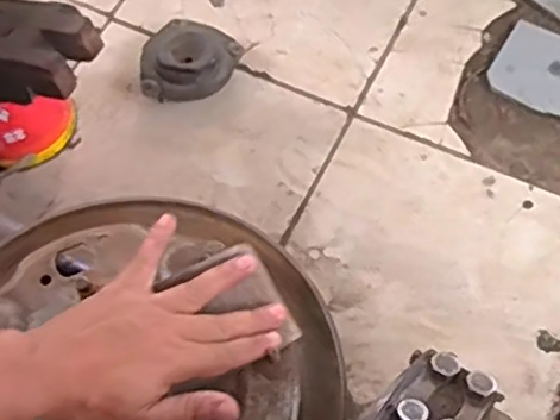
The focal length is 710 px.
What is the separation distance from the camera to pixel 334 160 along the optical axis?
0.984 meters

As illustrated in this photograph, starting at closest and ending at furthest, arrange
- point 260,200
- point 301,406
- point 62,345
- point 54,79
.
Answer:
point 62,345
point 301,406
point 54,79
point 260,200

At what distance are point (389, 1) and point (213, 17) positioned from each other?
10.44 inches

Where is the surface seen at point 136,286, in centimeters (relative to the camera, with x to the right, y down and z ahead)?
(-9.4, 5.1, 46.4)

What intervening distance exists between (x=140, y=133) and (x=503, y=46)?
536 millimetres

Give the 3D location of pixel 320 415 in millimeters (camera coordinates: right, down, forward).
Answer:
(27, 138, 460)

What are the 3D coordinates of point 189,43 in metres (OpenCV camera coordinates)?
(-0.124, -0.225, 1.021)

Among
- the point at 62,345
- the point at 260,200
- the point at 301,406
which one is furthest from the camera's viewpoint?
the point at 260,200

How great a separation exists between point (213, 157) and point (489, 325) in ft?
1.415

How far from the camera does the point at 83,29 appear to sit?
80.8cm

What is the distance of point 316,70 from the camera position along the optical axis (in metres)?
1.055

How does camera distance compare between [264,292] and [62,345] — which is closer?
[62,345]

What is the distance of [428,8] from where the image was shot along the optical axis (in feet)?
3.630

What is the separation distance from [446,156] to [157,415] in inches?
26.51

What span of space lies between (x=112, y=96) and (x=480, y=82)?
20.61 inches

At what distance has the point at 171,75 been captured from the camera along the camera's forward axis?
1.004m

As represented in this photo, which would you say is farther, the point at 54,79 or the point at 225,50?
the point at 225,50

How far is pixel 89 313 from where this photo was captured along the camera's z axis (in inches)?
17.43

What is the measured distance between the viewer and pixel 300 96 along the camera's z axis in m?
1.038

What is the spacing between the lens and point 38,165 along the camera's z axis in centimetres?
97.8

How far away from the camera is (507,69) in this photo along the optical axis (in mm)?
1044

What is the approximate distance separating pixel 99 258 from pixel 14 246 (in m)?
0.067
